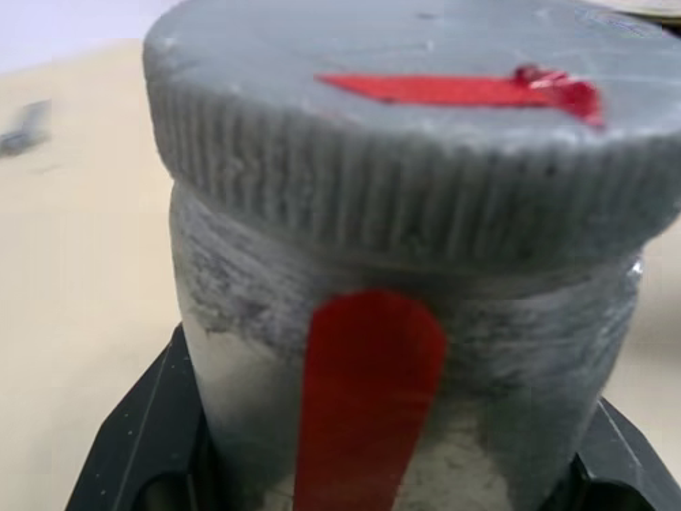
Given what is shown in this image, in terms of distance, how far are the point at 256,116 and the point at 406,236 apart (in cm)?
1.6

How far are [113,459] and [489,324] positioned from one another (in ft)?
0.140

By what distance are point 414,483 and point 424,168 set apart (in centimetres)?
3.2

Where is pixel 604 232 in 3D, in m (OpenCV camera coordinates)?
(0.024, -0.002, 0.049)

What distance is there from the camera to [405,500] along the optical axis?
0.055 meters

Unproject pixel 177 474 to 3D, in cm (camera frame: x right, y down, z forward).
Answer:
(-1.7, 2.3, 5.5)

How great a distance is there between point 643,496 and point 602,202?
0.034 meters

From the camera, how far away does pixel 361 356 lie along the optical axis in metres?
0.054

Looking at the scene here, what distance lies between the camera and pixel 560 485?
0.062m

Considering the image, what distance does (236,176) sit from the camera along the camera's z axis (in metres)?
0.049

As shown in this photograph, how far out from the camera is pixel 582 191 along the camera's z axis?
0.046 metres

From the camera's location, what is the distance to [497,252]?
0.157 ft

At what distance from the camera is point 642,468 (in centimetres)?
6.1

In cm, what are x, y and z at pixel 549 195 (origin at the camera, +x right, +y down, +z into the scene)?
(1.7, -0.5, 4.5)

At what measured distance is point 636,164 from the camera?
4.7 cm

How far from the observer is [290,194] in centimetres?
4.8
